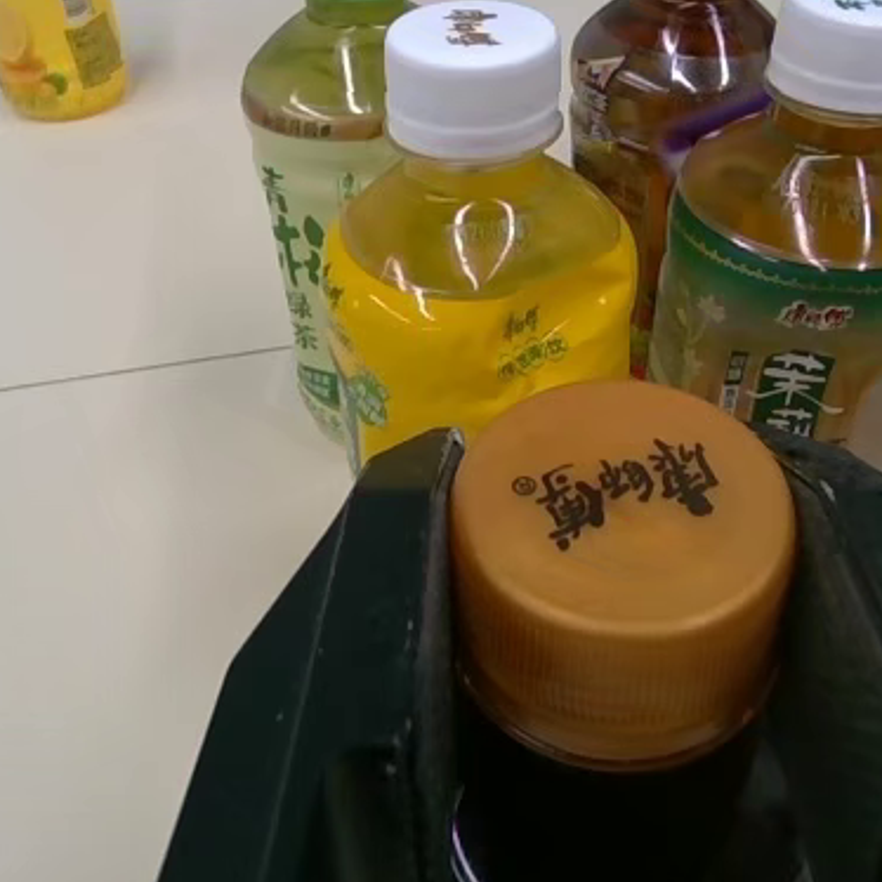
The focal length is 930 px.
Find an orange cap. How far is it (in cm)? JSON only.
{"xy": [623, 517], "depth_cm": 7.5}
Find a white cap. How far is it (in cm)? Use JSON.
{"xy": [859, 36], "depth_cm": 15.3}
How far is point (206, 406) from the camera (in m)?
0.29
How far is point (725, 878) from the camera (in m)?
0.08
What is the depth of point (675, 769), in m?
0.07
